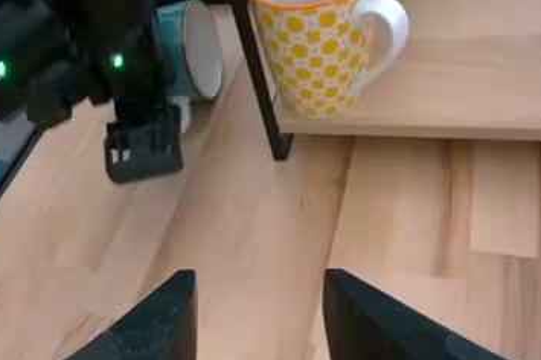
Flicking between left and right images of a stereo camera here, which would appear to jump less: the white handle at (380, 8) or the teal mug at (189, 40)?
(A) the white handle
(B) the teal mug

(B)

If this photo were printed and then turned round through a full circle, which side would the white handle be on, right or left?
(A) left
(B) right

(B)

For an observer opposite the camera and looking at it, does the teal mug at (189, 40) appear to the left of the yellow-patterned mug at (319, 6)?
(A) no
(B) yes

(A)

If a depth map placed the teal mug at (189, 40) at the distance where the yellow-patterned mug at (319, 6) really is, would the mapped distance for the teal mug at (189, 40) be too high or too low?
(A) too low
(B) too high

(A)

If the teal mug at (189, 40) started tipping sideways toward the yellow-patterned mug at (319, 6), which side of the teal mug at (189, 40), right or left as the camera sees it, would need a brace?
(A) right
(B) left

(A)

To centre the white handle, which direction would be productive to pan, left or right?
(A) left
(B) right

(B)

